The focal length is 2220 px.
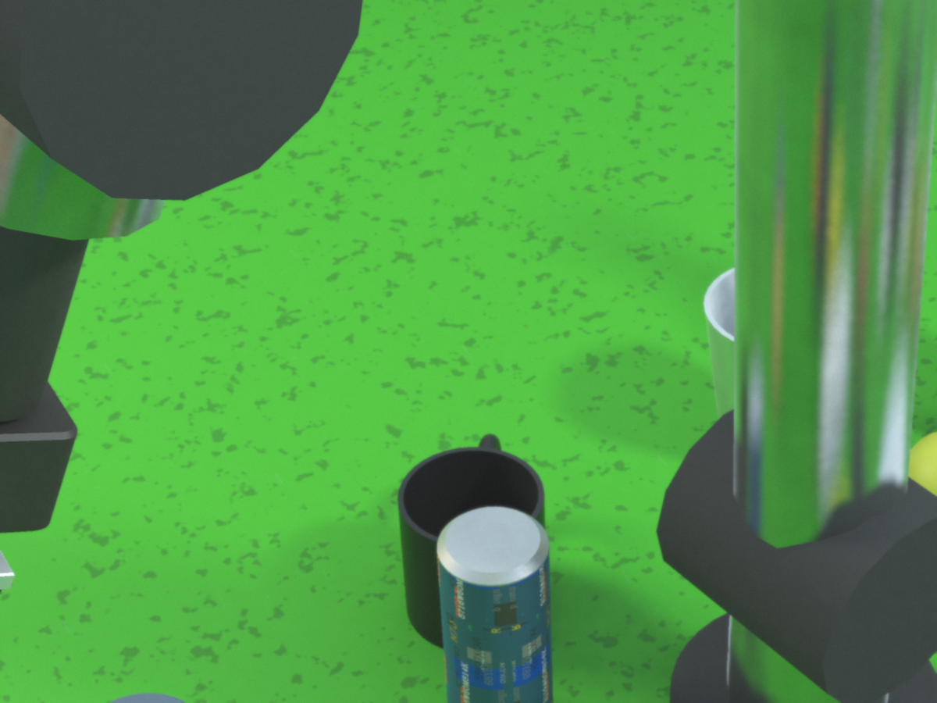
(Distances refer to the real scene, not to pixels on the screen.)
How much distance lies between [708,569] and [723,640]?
0.113 m

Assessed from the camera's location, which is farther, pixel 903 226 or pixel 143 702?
pixel 143 702

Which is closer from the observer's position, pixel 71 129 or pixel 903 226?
pixel 71 129

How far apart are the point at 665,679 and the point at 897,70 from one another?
431 mm

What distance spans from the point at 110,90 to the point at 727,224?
3.122ft

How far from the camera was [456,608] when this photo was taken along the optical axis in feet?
3.443

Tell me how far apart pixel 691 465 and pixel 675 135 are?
1.841 ft

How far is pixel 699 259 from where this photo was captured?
1.438 metres

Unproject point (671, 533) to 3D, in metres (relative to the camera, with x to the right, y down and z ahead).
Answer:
(0.095, 0.085, 1.041)

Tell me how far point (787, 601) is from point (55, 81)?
0.539m

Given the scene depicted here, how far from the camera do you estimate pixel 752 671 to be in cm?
105.5

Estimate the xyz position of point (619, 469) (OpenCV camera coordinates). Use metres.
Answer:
(0.087, 0.068, 1.283)

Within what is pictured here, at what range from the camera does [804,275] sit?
88.9cm

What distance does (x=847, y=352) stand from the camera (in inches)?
35.88

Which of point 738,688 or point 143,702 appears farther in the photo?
point 738,688

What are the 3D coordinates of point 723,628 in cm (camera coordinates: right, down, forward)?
(13.0, 14.1, 113.3)

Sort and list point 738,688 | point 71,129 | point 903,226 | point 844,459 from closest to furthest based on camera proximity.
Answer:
1. point 71,129
2. point 903,226
3. point 844,459
4. point 738,688

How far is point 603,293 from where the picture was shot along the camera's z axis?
1.414m

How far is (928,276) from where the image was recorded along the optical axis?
1414 mm

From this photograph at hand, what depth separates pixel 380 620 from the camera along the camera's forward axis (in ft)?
3.925

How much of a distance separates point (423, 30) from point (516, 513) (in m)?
0.697

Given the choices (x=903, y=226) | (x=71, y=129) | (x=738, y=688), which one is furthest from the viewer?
(x=738, y=688)

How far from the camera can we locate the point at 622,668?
3.813ft
